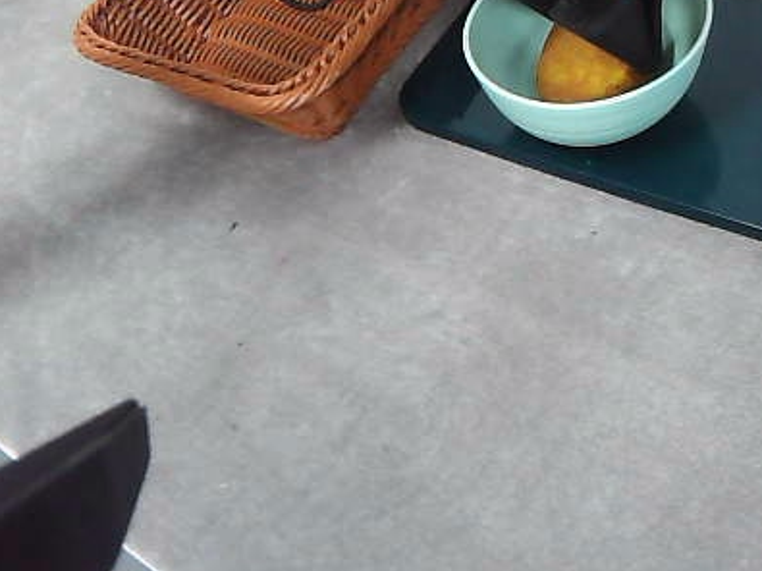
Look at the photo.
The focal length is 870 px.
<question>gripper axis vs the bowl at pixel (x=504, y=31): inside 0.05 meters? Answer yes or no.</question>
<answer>Yes</answer>
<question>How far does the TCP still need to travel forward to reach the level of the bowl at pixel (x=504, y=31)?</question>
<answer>35.4 centimeters</answer>
